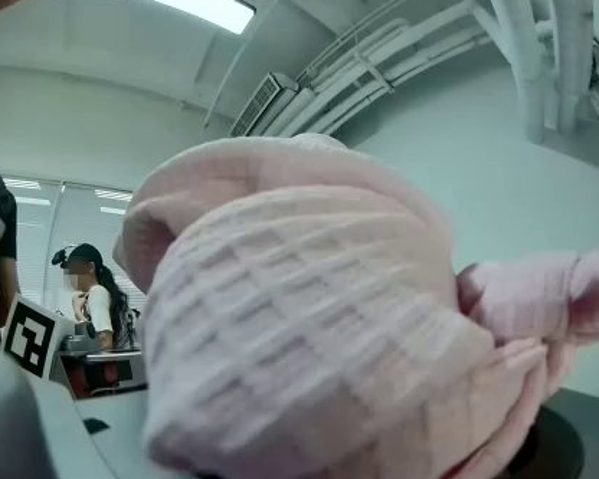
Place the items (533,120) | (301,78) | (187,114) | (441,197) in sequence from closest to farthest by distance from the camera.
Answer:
(533,120) → (441,197) → (301,78) → (187,114)

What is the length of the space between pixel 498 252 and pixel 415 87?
1487 mm

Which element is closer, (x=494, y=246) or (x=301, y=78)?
(x=494, y=246)

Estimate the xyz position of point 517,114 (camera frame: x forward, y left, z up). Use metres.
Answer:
(0.790, -1.222, 0.813)

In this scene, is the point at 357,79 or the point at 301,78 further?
the point at 301,78

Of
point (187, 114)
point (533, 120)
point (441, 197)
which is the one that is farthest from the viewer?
point (187, 114)

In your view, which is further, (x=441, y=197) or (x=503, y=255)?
(x=441, y=197)

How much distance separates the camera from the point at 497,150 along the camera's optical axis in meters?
0.896

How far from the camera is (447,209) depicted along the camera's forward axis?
3.729 feet

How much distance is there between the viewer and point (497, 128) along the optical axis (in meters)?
0.899

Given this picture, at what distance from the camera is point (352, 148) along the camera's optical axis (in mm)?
1955

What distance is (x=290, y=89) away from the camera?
1.659m

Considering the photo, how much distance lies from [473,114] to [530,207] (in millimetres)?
747

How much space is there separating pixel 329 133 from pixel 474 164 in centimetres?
126.1

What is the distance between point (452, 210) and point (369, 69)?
1118mm

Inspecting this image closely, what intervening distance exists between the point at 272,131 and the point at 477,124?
5.595 ft

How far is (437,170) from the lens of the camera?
1.225 m

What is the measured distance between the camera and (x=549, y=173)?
0.642 m

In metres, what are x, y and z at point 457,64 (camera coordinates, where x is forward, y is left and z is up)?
(1.136, -1.080, 1.403)

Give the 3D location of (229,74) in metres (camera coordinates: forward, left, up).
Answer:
(1.649, 0.648, 1.363)

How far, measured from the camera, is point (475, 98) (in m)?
1.019

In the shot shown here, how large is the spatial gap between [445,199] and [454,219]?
15.1 centimetres

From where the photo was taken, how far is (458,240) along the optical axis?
1.050 m
